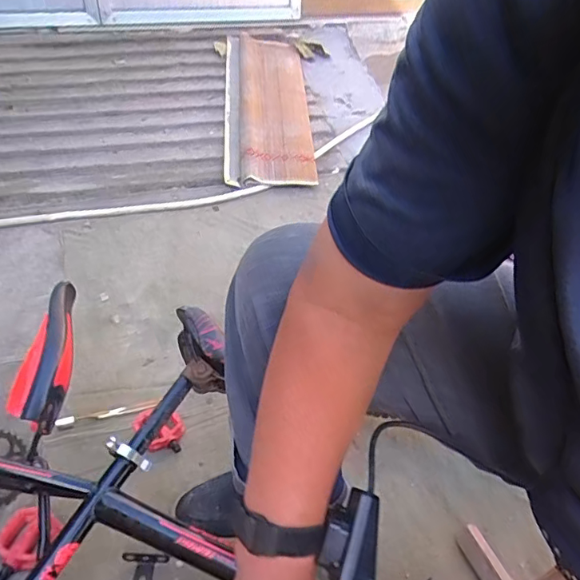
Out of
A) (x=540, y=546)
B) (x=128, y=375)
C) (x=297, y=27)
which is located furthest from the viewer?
(x=297, y=27)

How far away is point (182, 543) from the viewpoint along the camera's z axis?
0.591m

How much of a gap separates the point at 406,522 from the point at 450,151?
66.8cm

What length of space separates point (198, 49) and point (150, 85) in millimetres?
198

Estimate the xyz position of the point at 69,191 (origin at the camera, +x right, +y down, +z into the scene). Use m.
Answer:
(-0.638, -0.286, 1.470)

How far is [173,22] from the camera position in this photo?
1.623 meters

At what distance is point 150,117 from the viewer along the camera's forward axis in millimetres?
1570

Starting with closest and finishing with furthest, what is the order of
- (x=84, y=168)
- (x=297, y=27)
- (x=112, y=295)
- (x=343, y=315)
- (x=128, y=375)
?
1. (x=343, y=315)
2. (x=128, y=375)
3. (x=112, y=295)
4. (x=84, y=168)
5. (x=297, y=27)

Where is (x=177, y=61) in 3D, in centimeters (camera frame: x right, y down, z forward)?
(-34.7, -70.6, 157.1)

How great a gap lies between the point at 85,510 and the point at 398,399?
412 mm

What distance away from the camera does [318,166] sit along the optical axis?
155.2cm

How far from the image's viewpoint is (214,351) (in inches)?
27.74

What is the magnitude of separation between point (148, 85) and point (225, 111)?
243 millimetres

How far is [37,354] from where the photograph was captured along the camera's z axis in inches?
28.96

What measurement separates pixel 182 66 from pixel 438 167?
4.968ft

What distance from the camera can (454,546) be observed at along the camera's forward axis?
721mm

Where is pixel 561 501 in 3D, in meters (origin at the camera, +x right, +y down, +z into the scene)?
(0.172, 0.134, 0.321)

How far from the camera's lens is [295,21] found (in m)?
1.758

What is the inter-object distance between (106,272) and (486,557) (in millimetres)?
994

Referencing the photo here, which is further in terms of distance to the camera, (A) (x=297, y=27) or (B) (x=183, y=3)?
(A) (x=297, y=27)

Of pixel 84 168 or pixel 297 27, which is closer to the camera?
pixel 84 168

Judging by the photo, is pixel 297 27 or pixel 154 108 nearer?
pixel 154 108

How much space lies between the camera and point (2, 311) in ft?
3.656
